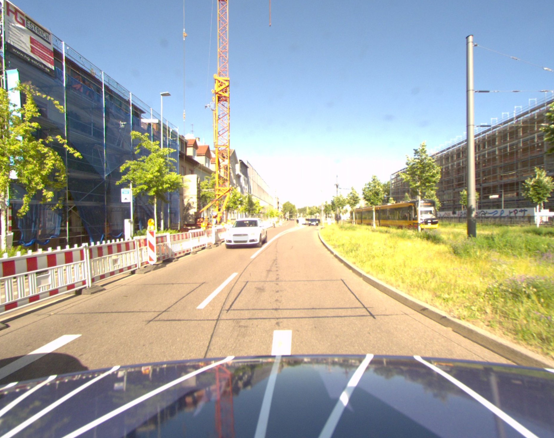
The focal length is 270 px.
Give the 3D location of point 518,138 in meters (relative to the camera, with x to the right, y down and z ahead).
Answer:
(45.88, -15.27, 50.95)

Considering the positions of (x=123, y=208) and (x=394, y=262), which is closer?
(x=394, y=262)

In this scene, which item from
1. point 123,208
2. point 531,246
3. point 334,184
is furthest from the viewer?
point 334,184

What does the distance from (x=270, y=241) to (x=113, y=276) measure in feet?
41.0

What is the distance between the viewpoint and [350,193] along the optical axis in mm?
37071

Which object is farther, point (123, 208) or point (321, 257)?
point (123, 208)

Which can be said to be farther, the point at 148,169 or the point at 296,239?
the point at 296,239

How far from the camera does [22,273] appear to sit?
15.8ft

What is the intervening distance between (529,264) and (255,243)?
10.4 metres

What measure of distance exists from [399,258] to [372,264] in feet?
3.23

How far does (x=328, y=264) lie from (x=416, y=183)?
11.8 meters

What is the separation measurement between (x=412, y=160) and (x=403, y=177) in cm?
131

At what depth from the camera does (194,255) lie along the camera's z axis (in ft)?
41.9

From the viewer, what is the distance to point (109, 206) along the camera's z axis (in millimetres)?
15572

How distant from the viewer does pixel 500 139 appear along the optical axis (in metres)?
57.2

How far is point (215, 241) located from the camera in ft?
52.1

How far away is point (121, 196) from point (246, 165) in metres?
52.1

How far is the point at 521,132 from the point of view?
5178 centimetres

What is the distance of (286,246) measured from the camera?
15.2 metres

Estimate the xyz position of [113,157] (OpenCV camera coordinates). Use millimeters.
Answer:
(-10948, -4125, 18211)

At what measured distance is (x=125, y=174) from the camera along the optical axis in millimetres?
17033

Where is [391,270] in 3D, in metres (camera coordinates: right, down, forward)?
(2.84, 1.29, 6.70)

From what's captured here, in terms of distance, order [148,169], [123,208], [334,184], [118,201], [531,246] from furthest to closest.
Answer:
[334,184] > [118,201] > [123,208] > [148,169] > [531,246]
